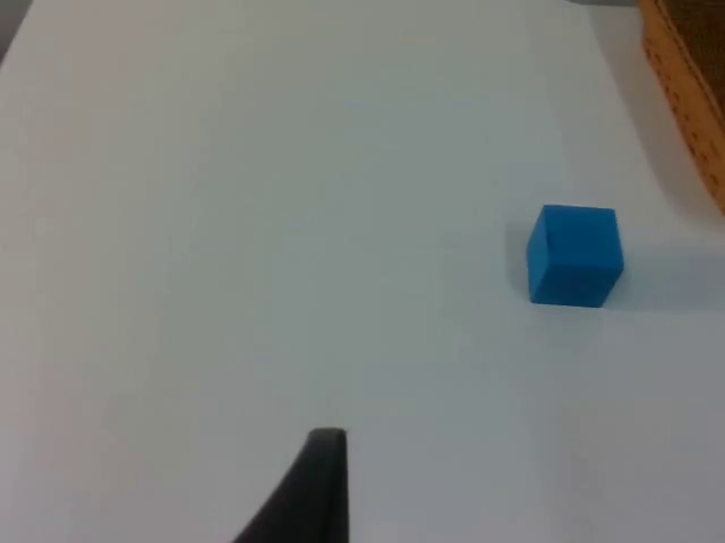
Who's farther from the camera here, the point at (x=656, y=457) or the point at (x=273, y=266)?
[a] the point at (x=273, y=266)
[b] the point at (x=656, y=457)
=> a
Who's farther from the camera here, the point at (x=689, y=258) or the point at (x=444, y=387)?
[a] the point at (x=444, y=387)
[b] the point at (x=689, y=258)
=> b
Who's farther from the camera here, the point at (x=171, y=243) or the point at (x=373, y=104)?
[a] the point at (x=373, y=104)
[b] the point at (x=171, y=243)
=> a
